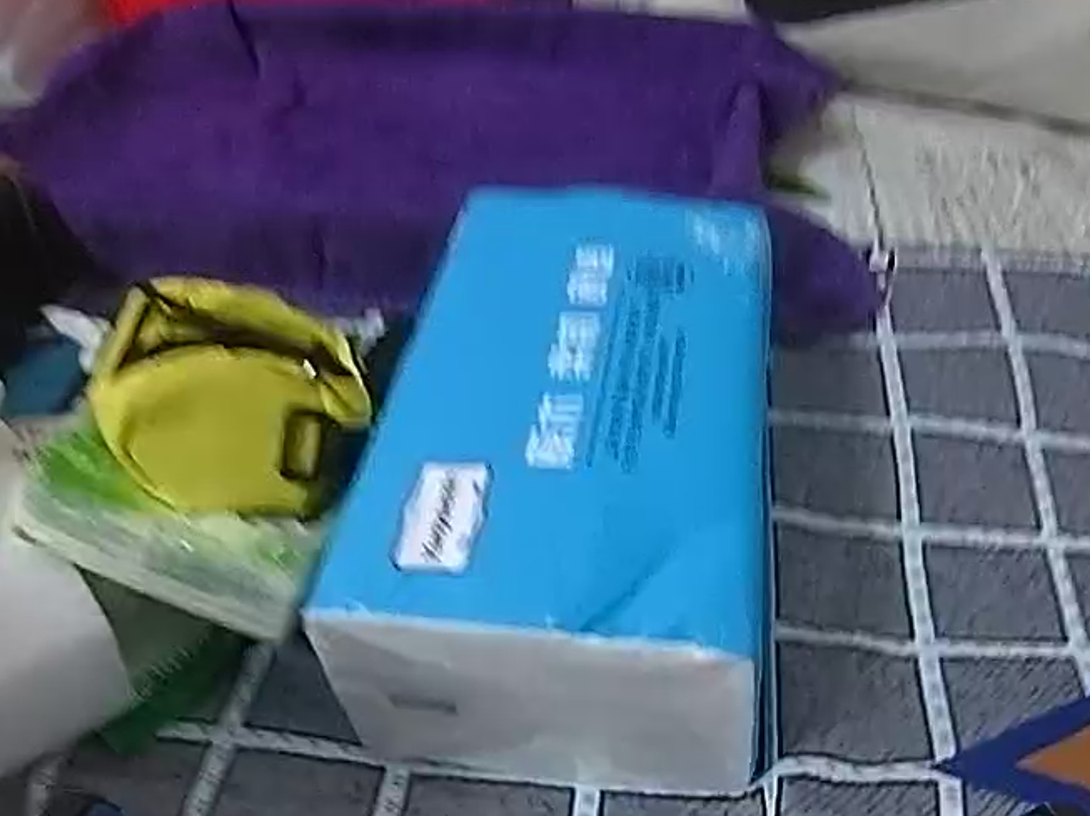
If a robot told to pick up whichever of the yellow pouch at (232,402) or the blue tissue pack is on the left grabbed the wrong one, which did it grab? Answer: The blue tissue pack.
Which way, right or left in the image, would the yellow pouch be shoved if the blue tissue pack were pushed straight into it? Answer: Left.
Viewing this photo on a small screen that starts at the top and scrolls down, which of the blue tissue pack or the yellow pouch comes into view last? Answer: The blue tissue pack.
